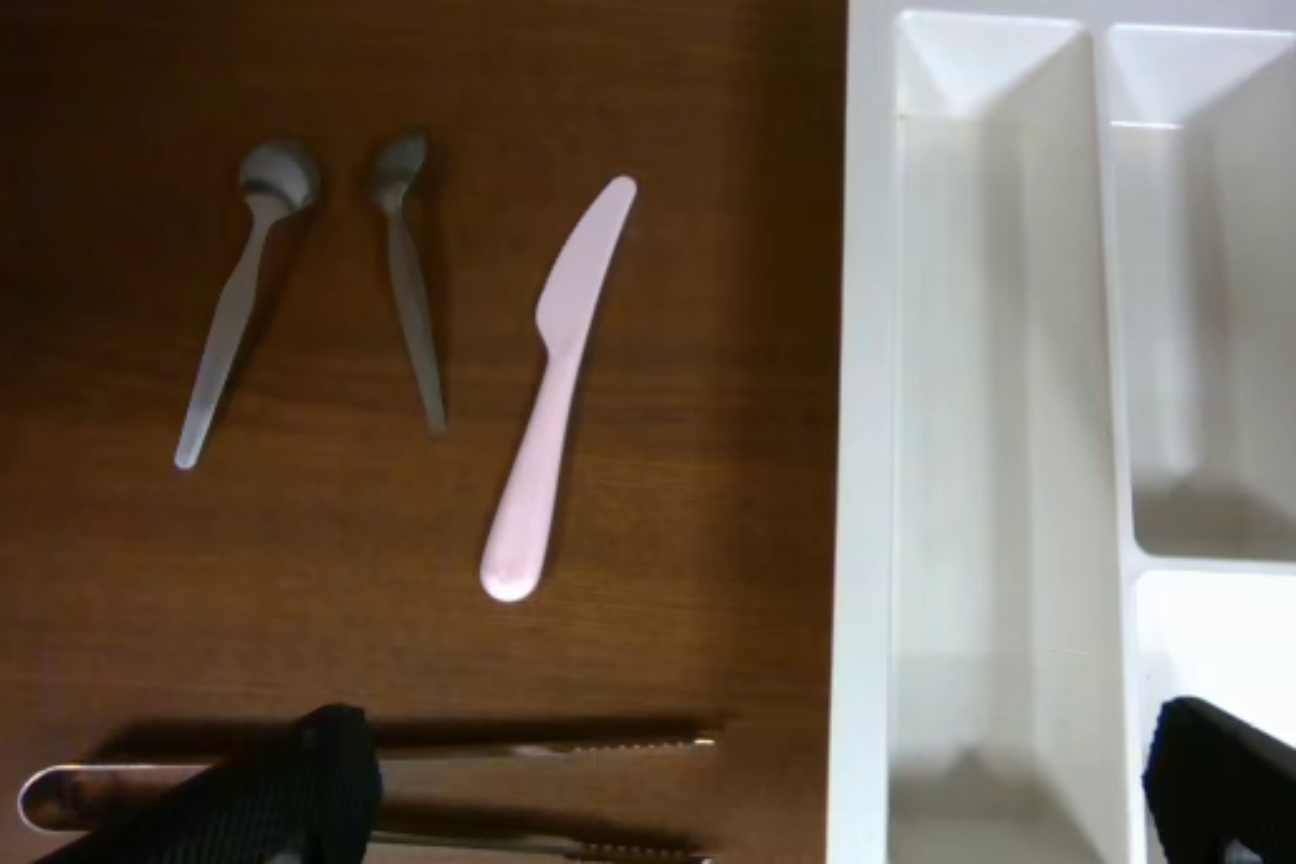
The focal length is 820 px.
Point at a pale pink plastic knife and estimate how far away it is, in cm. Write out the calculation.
Pixel: (521, 529)
Edge pixels: (499, 600), (601, 190)
Size in pixels = √((601 − 499)² + (600 − 190)²) = 422 px
True size ≈ 16.6 cm
Distance from the camera = focal length × true size / size in pixels = 820 × 16.6 / 422 = 32.3 cm
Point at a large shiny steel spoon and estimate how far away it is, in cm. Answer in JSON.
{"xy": [279, 180], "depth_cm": 32.3}
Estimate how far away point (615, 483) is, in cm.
30.9
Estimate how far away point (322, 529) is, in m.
0.30
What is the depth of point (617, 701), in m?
0.29
